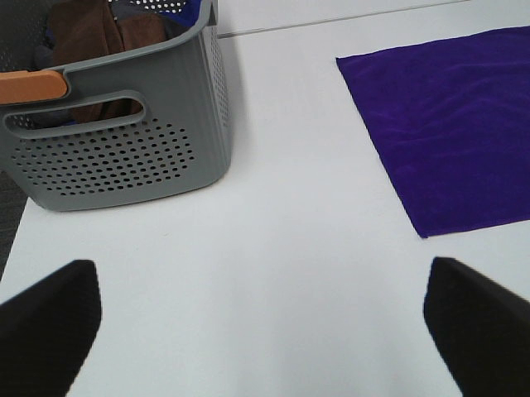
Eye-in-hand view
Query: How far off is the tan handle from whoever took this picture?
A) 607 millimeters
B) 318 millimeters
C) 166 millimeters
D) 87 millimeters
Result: B) 318 millimeters
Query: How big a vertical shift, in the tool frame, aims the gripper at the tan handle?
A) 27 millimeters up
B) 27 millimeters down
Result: A) 27 millimeters up
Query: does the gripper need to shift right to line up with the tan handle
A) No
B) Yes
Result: A) No
